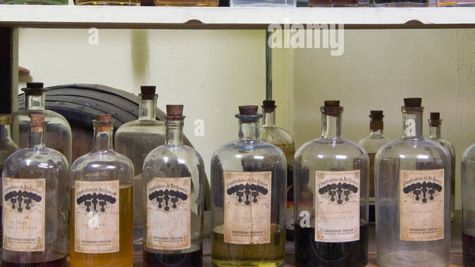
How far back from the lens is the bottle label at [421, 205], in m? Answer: ~1.339 meters.
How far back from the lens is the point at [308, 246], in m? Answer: ~1.352 meters.
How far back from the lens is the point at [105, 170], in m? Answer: ~1.354 meters.
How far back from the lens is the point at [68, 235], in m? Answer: ~1.382 meters.
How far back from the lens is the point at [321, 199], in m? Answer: ~1.337 meters.
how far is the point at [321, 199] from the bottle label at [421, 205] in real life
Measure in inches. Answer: ~5.6 inches.
